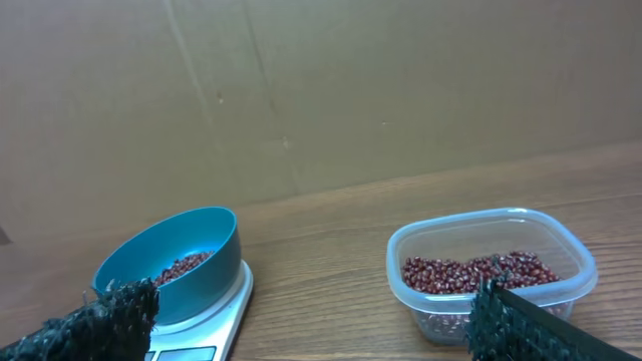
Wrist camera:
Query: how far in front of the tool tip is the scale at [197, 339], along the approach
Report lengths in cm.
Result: 17.2 cm along the approach axis.
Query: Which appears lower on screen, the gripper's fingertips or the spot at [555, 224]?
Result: The gripper's fingertips are lower in the picture.
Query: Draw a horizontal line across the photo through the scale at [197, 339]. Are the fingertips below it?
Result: No.
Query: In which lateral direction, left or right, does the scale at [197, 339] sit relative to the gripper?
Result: Left, no doubt.
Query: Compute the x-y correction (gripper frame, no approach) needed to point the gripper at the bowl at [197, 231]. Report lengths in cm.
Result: It's 17.4 cm left and 18.8 cm down in the gripper's frame.
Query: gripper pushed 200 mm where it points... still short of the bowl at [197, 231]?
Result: Yes
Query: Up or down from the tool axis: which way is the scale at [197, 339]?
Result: It's down in the gripper's frame.
